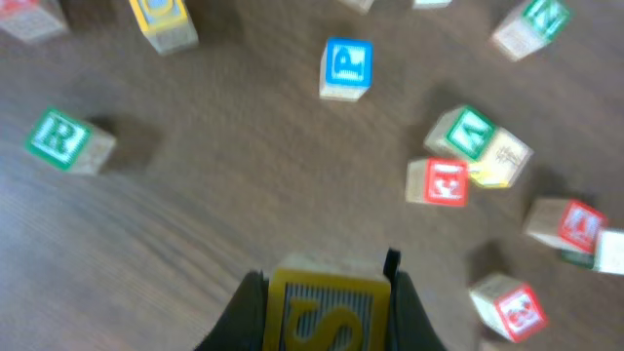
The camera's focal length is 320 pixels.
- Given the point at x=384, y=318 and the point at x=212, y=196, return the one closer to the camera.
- the point at x=384, y=318
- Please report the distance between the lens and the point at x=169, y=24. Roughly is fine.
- 20 cm
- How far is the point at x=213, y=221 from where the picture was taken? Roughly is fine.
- 23 cm
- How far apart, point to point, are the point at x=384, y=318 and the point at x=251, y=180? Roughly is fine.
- 17 cm
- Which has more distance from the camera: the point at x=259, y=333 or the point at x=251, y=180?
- the point at x=251, y=180
